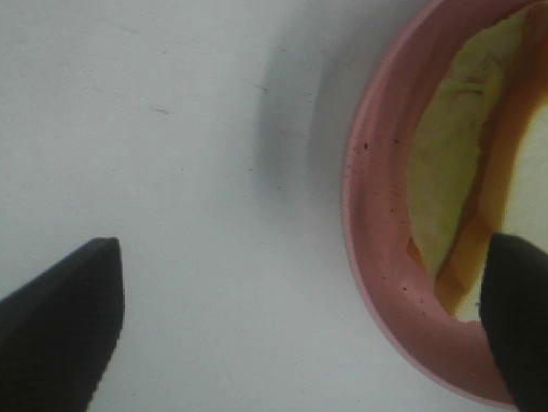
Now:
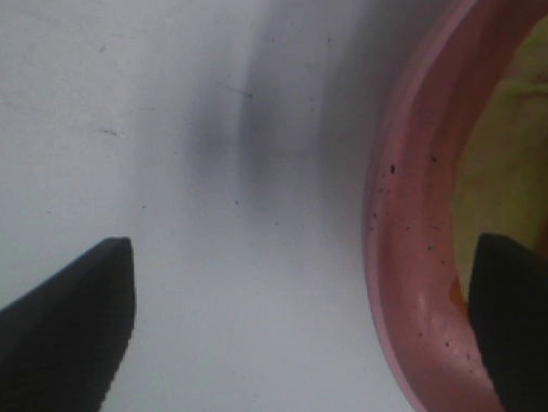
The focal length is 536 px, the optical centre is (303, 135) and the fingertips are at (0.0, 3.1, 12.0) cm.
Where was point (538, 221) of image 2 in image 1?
[467, 181]
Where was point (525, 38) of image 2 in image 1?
[459, 51]
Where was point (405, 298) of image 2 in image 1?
[373, 248]
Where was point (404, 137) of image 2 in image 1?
[374, 122]
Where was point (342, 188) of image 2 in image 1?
[329, 163]
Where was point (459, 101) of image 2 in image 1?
[414, 95]
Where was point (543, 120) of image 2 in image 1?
[470, 109]
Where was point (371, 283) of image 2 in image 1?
[347, 233]
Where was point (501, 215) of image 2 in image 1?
[441, 178]
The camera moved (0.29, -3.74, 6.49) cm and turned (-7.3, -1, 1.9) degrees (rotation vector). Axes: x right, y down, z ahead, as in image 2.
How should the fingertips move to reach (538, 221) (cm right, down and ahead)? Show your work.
Match in image 1: (467, 181)
Lens distortion: small
With the camera's turn undone = (467, 181) rotated by (7.3, 1, -1.9) degrees = (477, 107)
Shift in y = 107 - 221 = -114 px
Pixels from centre = 107 - 135 = -28 px
Depth = (focal length * move down - pixels from centre * move ahead) / shift = (536 * (-3.74) - (-28) * 6.49) / (-114) = (-2004.64 - (-181.72)) / (-114) = -1822.92 / (-114) = 16.0 cm
Right of the camera = (x - centre x) * depth / focal length = (538 - 303) * 16.0 / 536 = 7.0 cm
Down from the camera = (y - centre y) * depth / focal length = (221 - 135) * 16.0 / 536 = 2.6 cm
From the fingertips = (right, down, depth) - fingertips = (7.0, 2.6, 16.0) - (0.0, 3.1, 12.0) = (7.0, -0.5, 4.0) cm
Between the fingers? no
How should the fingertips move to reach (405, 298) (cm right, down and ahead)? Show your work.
Match in image 1: (373, 248)
Lens distortion: small
With the camera's turn undone = (373, 248) rotated by (7.3, 1, -1.9) degrees = (384, 176)
Shift in y = 176 - 298 = -122 px
Pixels from centre = 176 - 135 = 41 px
Depth = (focal length * move down - pixels from centre * move ahead) / shift = (536 * (-3.74) - 41 * 6.49) / (-122) = (-2004.64 - 266.09) / (-122) = -2270.73 / (-122) = 18.6 cm
Right of the camera = (x - centre x) * depth / focal length = (405 - 303) * 18.6 / 536 = 3.5 cm
Down from the camera = (y - centre y) * depth / focal length = (298 - 135) * 18.6 / 536 = 5.7 cm
From the fingertips = (right, down, depth) - fingertips = (3.5, 5.7, 18.6) - (0.0, 3.1, 12.0) = (3.5, 2.6, 6.6) cm
Between the fingers? no
